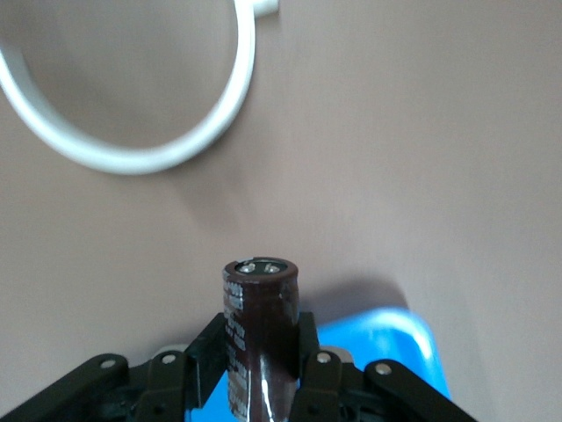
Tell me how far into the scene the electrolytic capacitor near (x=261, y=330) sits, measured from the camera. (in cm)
I'd estimate 12.6 cm.
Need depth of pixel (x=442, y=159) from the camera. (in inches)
Depth: 9.6 in.
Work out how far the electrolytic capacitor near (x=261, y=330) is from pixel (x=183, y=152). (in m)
About 0.136 m apart.
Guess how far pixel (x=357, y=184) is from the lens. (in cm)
Approximately 24.8 cm.
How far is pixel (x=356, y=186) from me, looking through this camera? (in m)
0.248 m or so.
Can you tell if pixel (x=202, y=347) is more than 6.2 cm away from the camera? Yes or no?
Yes
